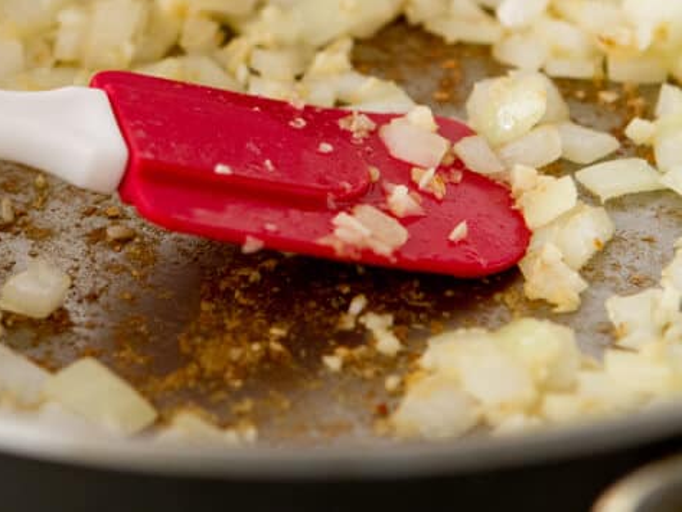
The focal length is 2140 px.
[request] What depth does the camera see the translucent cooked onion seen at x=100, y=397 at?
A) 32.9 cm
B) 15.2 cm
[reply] A
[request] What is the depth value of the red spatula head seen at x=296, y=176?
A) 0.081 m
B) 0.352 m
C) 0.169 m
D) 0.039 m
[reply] B
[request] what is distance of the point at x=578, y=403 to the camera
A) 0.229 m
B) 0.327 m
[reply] B
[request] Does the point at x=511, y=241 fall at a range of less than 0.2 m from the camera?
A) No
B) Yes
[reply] A
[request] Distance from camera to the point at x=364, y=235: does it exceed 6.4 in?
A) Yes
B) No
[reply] A
